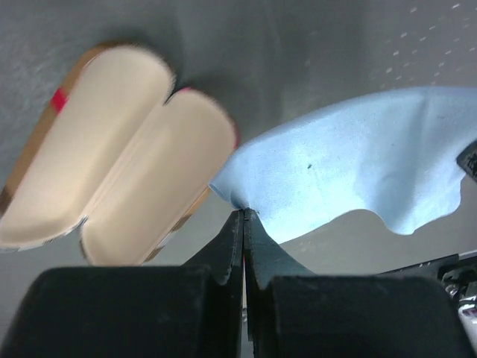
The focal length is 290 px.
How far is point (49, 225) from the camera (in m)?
0.212
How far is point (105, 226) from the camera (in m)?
0.230
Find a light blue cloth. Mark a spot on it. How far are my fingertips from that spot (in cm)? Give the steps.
Where the fingertips would meet: at (244, 217), depth ≈ 14.9 cm
Light blue cloth: at (378, 153), depth ≈ 13.5 cm
Ahead = object depth − fingertip depth = 13.5 − 14.9 = -1.4 cm
Right of the fingertips ≈ 6.2 cm
Down from the fingertips ≈ -3.1 cm
Distance = √(ahead² + right² + down²) = √((-1.4)² + 6.2² + (-3.1)²) = 7.1 cm
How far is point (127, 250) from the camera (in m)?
0.223
